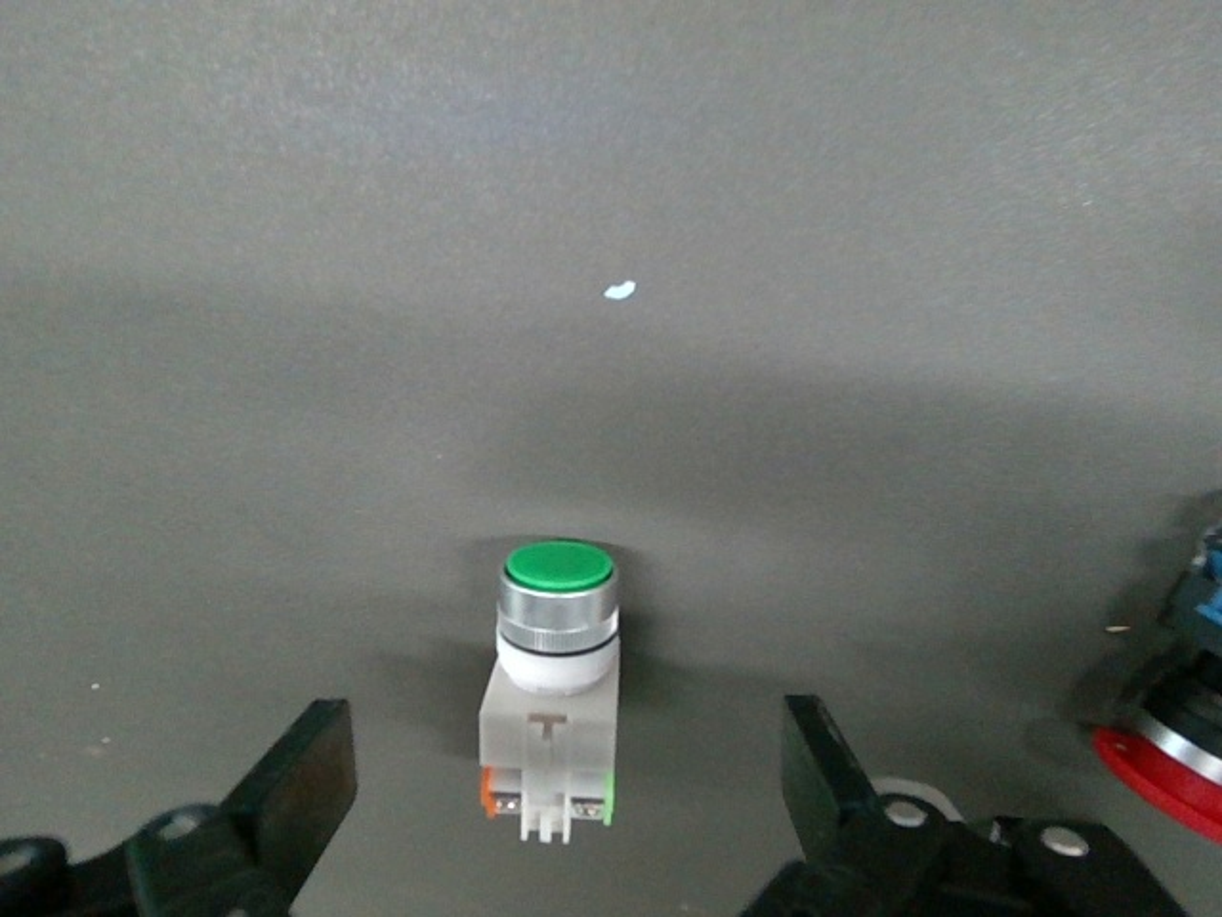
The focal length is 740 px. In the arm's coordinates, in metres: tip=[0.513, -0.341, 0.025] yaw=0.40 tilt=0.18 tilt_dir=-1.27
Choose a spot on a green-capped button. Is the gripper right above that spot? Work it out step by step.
Green-capped button: at (556, 669)
Where the gripper would land: (570, 746)
Offset right in the image: about -0.002 m
Offset up in the image: about 0.018 m
Image right, in the arm's axes = (cos(yaw), sin(yaw)) = (cos(0.40), sin(0.40)) = (0.921, 0.389)
Image up, in the arm's axes = (-sin(yaw), cos(yaw)) = (-0.389, 0.921)
Move = offset right * image right + offset up * image up = -0.002 * (0.921, 0.389) + 0.018 * (-0.389, 0.921) = (-0.009, 0.016) m
Target = tip + move = (0.513, -0.341) + (-0.009, 0.016) = (0.504, -0.325) m
Length of the move = sqrt((-0.009)^2 + 0.016^2) = 0.018 m
Lined up (within 0.02 m)? 0.018 < 0.02, so yes
